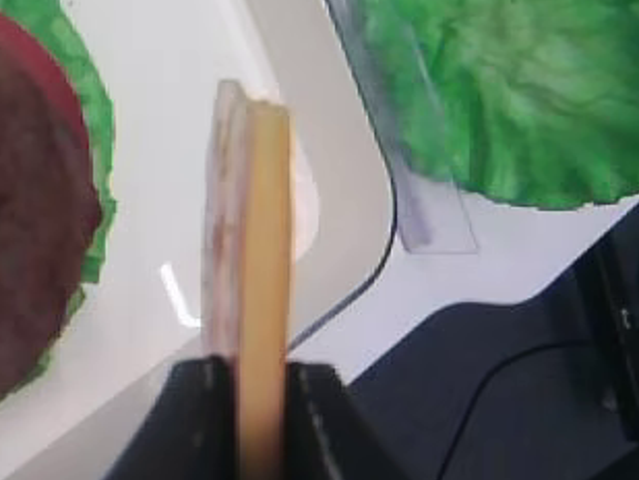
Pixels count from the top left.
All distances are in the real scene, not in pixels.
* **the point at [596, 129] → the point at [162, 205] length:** 5.3 inches.
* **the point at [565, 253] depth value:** 15.9 inches.
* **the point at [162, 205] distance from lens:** 11.1 inches.
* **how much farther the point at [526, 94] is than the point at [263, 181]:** 8.7 inches.
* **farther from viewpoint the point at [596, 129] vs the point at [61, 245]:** The point at [596, 129].
